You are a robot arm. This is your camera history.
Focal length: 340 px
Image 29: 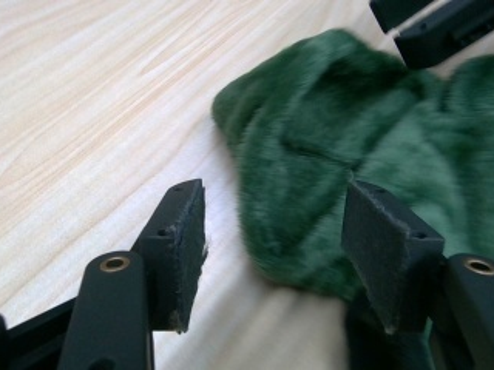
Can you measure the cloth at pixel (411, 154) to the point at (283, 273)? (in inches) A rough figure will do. 3 inches
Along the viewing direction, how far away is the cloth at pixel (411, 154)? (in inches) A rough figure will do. 5 inches
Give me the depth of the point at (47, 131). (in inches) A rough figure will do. 7 inches
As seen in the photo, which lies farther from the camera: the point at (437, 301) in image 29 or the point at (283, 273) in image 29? the point at (283, 273) in image 29
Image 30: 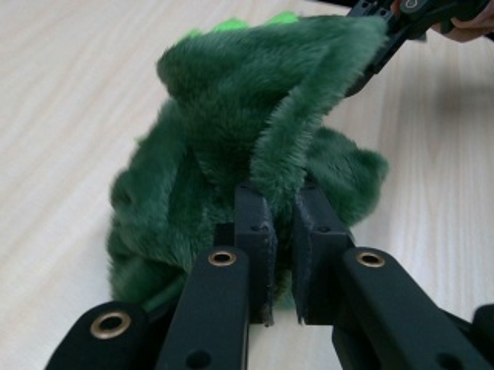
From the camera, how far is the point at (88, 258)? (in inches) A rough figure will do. 7 inches
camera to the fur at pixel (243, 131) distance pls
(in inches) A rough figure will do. 4 inches
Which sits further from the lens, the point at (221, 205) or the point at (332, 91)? the point at (221, 205)
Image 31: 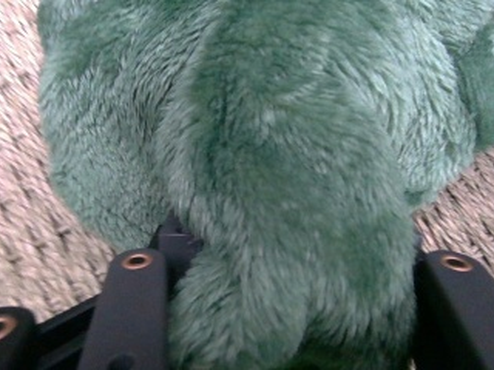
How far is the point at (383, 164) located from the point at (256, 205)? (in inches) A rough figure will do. 1 inch
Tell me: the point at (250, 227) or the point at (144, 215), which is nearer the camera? the point at (250, 227)
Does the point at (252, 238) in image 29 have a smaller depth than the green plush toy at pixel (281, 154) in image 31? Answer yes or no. no
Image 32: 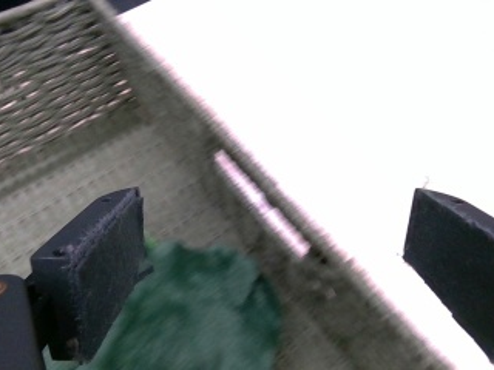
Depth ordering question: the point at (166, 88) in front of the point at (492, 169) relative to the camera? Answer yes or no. yes
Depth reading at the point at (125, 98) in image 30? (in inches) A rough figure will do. 10 inches
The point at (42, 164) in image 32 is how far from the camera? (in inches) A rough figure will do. 11 inches
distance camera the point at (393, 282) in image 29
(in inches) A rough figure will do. 3 inches
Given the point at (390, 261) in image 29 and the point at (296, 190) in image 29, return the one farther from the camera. the point at (296, 190) in image 29
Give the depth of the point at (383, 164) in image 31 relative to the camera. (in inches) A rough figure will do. 3 inches
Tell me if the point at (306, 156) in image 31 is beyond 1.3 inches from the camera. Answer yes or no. yes
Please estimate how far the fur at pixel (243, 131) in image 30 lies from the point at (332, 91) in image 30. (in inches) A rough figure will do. 1 inch
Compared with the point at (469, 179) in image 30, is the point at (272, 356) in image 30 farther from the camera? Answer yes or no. no
